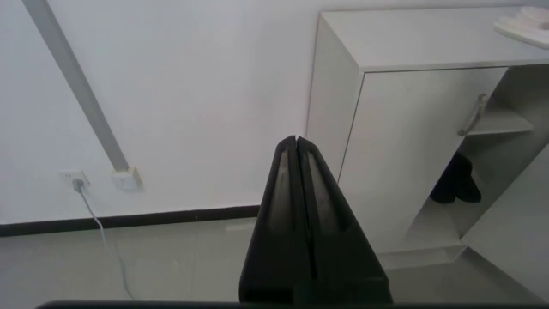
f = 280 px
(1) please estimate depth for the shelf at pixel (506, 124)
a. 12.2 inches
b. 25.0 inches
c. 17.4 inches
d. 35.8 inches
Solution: b
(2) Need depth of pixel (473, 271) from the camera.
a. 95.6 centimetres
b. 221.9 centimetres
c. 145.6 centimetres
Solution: a
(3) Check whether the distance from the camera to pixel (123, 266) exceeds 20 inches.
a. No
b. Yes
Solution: b
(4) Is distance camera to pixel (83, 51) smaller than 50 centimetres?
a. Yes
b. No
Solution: b
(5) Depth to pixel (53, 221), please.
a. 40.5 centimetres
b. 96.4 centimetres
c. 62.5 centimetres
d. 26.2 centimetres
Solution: b
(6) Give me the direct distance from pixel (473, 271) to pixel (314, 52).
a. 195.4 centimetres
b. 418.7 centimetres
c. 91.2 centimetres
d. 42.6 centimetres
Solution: c
